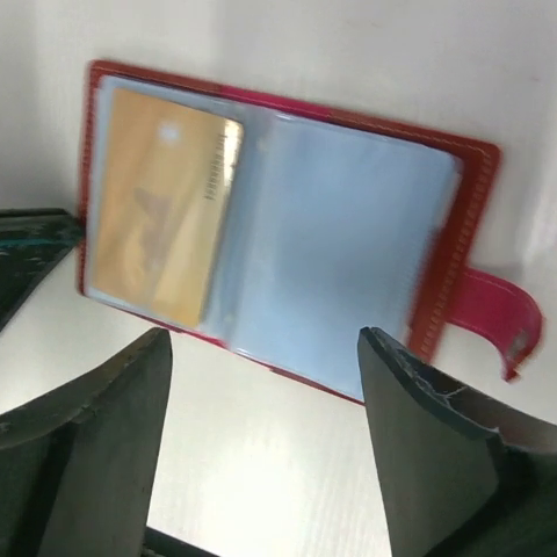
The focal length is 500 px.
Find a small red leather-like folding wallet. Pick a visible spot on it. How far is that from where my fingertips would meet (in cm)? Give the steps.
Where the fingertips would meet: pixel (263, 337), depth ≈ 15.0 cm
Small red leather-like folding wallet: pixel (283, 211), depth ≈ 18.5 cm
Ahead = object depth − fingertip depth = 18.5 − 15.0 = 3.5 cm
Right of the fingertips ≈ 0.7 cm
Down from the fingertips ≈ -4.2 cm
Straight-line distance = √(ahead² + right² + down²) = √(3.5² + 0.7² + (-4.2)²) = 5.5 cm
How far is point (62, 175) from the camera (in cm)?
22.3
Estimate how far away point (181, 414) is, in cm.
23.8
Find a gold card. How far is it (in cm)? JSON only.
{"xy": [174, 144], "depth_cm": 19.0}
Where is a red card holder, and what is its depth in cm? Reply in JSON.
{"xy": [468, 298], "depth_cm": 17.3}
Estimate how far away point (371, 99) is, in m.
0.168
